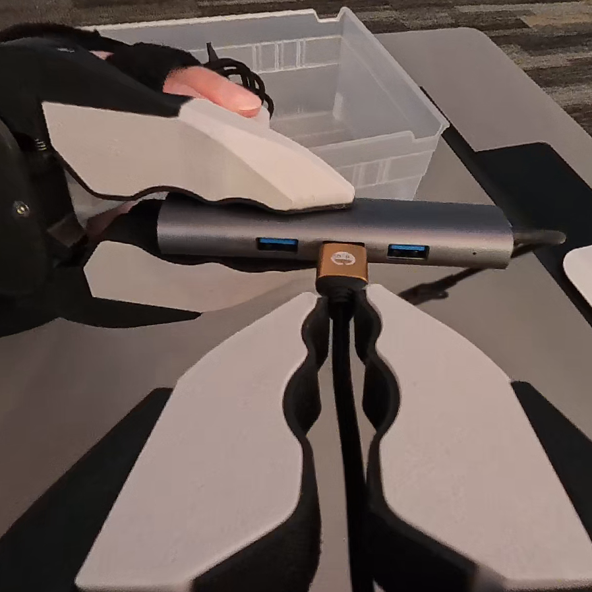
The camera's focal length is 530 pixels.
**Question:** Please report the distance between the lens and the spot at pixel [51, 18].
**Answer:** I'd estimate 2.284 m.

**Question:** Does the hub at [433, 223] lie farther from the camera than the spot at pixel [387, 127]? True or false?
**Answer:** False.

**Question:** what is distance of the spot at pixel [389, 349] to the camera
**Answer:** Roughly 0.103 m.

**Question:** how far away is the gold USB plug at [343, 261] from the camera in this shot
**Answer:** Somewhere near 0.154 m.

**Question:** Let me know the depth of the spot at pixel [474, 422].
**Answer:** About 0.084 m from the camera.

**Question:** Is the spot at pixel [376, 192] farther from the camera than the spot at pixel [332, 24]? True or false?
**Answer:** False.

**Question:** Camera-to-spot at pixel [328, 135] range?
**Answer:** Approximately 0.581 m.

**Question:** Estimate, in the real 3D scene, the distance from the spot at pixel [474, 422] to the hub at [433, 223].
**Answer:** Roughly 0.093 m.

